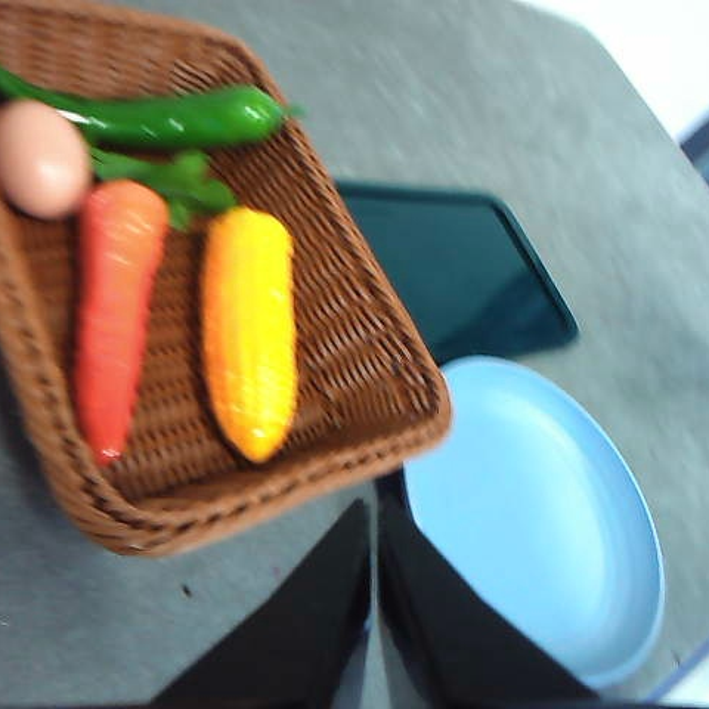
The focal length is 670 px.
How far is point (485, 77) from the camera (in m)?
0.78
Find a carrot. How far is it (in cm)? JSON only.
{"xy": [112, 325], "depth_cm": 29.5}
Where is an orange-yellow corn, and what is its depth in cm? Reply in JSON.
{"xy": [248, 334], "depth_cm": 31.6}
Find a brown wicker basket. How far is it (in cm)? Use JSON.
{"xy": [349, 370], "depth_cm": 37.1}
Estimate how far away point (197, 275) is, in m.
0.37
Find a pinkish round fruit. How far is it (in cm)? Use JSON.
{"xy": [40, 160], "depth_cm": 31.3}
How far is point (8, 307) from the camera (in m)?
0.25
